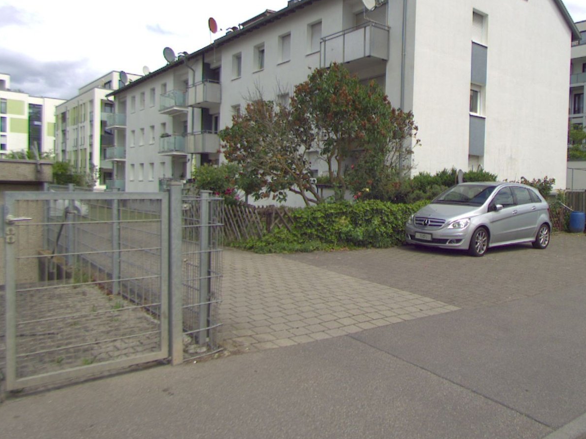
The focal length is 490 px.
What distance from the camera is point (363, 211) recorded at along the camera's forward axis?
10651 millimetres

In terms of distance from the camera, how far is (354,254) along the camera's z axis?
9.43 m

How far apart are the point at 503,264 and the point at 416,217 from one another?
243cm

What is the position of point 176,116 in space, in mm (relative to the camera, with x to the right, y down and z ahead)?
(-7882, -6861, 34534)

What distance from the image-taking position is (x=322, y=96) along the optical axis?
10.6 m

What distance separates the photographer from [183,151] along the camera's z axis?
3210cm

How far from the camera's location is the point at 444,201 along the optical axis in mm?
10583

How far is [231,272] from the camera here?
7.50 meters

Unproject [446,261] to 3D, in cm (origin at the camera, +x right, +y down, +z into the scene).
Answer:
(283, 76, 879)

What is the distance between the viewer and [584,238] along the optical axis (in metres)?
13.5

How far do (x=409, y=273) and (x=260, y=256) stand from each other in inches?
109

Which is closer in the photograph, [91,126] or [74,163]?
[91,126]

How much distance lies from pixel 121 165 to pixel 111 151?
97.3 inches

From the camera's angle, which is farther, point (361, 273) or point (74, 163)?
point (74, 163)

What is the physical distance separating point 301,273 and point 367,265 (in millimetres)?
1348

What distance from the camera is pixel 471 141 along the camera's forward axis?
18010 mm

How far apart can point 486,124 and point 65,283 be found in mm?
16281

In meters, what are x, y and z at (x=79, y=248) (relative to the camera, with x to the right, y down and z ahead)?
(-1.41, 0.18, 3.48)

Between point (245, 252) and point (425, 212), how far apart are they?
12.9 ft

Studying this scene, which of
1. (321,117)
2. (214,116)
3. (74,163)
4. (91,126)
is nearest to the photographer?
(321,117)

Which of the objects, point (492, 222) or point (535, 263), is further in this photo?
point (492, 222)

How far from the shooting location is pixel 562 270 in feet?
27.0

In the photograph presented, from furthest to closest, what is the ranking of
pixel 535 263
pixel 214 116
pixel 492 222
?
pixel 214 116, pixel 492 222, pixel 535 263
